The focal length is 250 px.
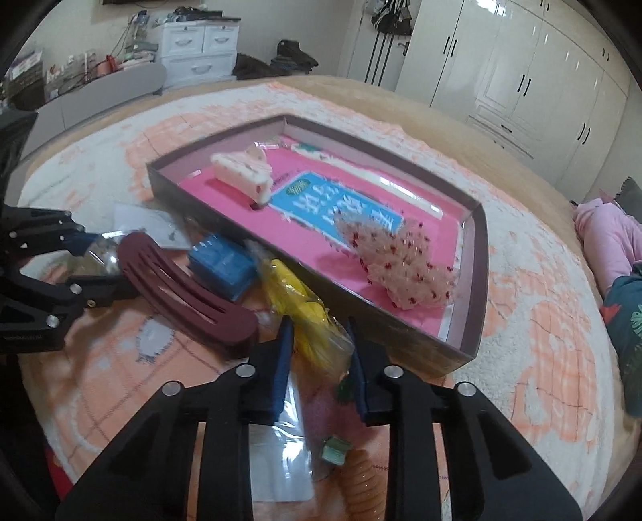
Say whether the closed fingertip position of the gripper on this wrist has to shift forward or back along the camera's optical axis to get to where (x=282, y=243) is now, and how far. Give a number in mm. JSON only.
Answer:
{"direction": "forward", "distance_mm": 63}

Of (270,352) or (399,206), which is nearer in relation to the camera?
(270,352)

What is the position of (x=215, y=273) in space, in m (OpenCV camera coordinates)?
(-0.061, 0.006, 0.136)

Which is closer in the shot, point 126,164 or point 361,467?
point 361,467

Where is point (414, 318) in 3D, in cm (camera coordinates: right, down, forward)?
(7.0, 4.0, 16.8)

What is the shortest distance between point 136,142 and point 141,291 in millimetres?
309

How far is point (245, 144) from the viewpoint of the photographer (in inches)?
11.04

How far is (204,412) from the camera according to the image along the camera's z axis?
6.2cm

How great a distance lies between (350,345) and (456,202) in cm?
25.7

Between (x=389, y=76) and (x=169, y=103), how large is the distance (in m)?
2.894

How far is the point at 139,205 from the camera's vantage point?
188 mm

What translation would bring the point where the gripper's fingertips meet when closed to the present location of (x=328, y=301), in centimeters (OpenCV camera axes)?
(0.5, -1.4, 1.4)

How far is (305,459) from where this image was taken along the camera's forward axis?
86 millimetres

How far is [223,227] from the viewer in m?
0.154

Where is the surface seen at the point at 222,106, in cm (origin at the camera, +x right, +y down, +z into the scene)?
(-19.4, -31.8, 40.0)

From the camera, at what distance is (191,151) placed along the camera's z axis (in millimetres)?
216

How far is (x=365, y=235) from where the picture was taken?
0.556 feet

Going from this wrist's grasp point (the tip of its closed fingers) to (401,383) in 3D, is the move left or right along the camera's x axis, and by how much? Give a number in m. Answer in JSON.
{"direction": "right", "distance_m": 0.025}

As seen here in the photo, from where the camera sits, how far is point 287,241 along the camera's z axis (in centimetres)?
19.3

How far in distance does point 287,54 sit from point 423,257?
2441 mm

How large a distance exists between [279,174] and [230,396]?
0.773ft

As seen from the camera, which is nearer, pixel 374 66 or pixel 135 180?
pixel 135 180

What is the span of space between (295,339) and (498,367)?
16.4 cm

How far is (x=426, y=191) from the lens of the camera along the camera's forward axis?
28.0 centimetres

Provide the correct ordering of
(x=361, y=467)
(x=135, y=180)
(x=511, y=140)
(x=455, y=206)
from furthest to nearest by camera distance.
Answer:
(x=511, y=140)
(x=455, y=206)
(x=135, y=180)
(x=361, y=467)

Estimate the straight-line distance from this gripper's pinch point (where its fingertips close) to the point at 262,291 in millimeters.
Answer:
53

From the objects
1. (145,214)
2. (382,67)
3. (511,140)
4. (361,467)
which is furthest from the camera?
(382,67)
